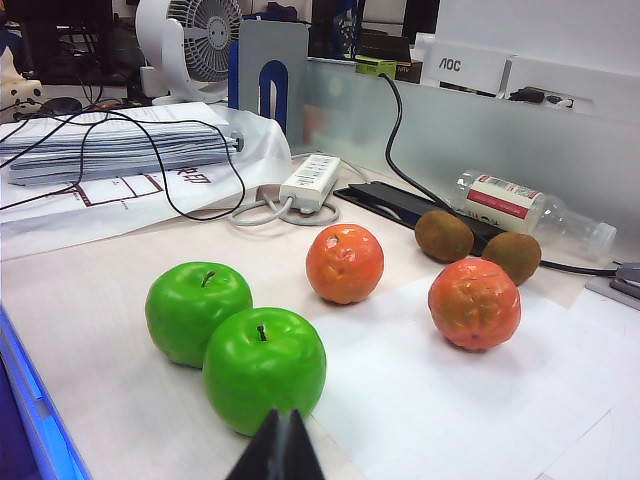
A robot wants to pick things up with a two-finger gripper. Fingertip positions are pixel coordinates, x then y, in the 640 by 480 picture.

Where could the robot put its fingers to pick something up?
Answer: [[299, 254], [390, 269]]

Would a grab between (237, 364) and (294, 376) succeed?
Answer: No

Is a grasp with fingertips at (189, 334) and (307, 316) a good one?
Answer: No

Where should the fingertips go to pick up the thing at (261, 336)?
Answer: [[194, 370], [334, 367]]

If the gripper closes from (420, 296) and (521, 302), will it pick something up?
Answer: Yes

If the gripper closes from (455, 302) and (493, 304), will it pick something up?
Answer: No

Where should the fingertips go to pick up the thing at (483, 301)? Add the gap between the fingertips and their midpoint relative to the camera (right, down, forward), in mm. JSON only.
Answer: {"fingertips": [[422, 299], [527, 307]], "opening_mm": 88, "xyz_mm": [126, 55, 385]}

